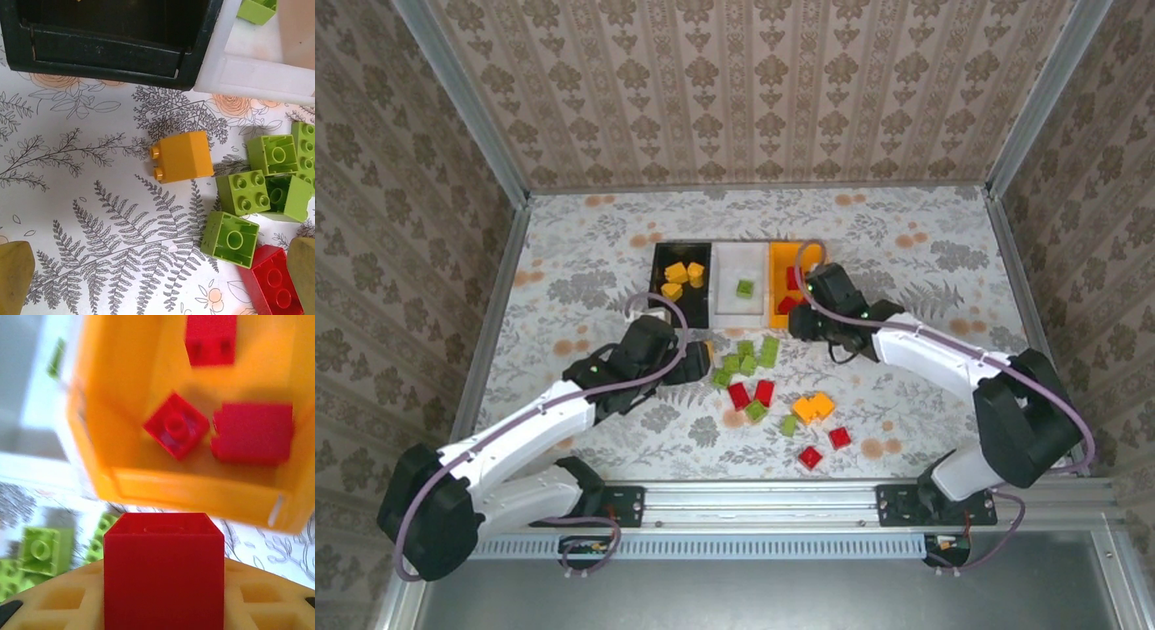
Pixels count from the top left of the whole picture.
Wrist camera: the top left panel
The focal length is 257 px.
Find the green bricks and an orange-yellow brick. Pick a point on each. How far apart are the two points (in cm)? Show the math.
Green bricks: at (274, 154), depth ~ 20.9 cm
Orange-yellow brick: at (183, 156), depth ~ 17.4 cm
Gap in the image plane ~ 7.9 cm
Depth gap = 20.9 - 17.4 = 3.5 cm
Straight-line distance = sqrt(gap in the image plane**2 + depth gap**2) = sqrt(7.9**2 + 3.5**2) = 8.6 cm
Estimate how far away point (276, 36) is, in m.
0.25
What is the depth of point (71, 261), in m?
0.17
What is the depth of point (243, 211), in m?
0.19
